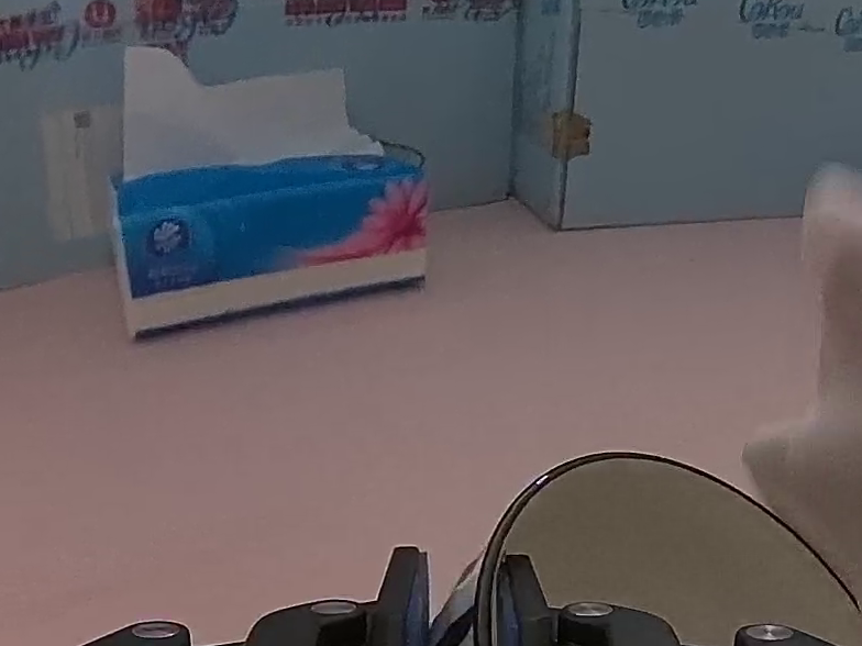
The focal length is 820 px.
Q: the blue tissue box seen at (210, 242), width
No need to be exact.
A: 7 cm or so.
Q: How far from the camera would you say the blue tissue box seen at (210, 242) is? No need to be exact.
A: 36 cm.
